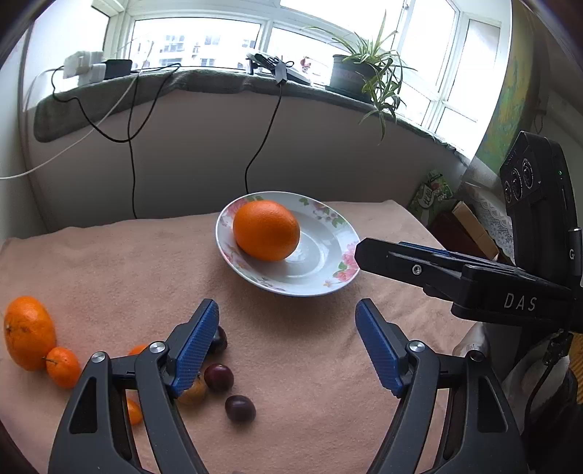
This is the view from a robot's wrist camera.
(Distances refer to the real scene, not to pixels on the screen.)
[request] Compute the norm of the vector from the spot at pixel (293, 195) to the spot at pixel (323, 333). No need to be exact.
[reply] Somewhere around 20 centimeters.
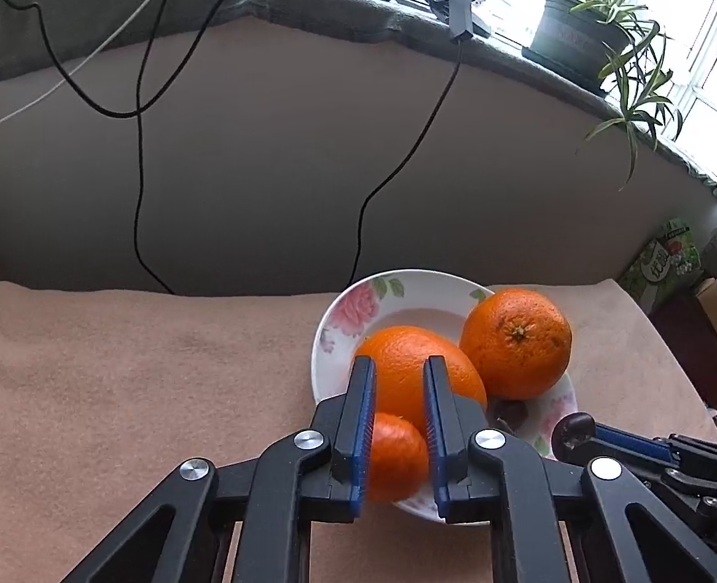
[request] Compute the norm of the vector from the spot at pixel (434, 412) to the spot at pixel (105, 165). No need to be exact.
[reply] Somewhere around 34 centimeters.
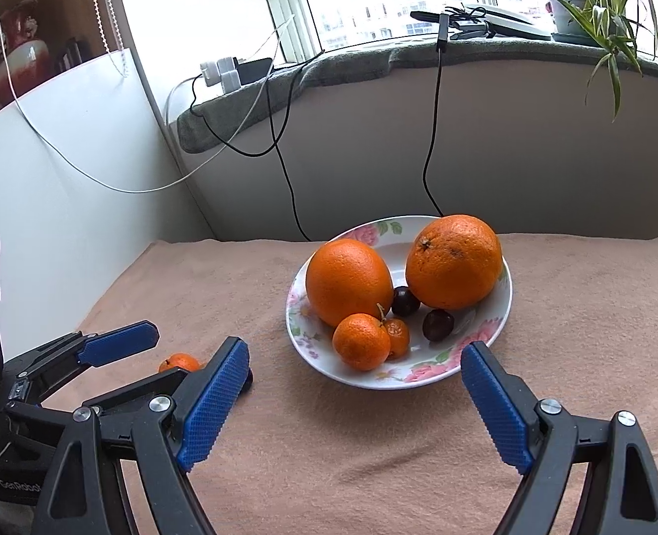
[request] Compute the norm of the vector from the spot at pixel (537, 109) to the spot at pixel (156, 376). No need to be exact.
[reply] Somewhere around 44 centimeters.
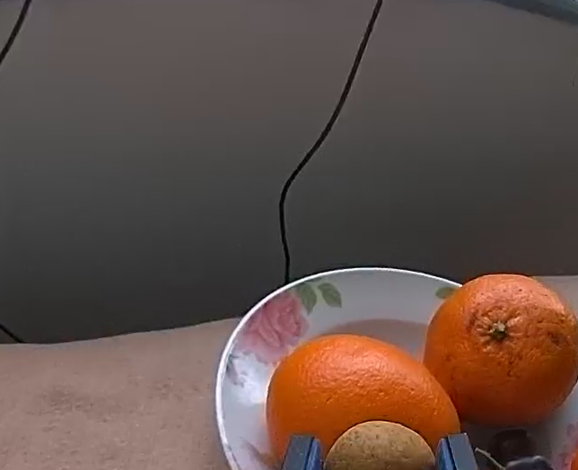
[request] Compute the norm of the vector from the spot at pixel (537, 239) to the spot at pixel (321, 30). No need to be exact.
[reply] Somewhere around 35 centimeters.
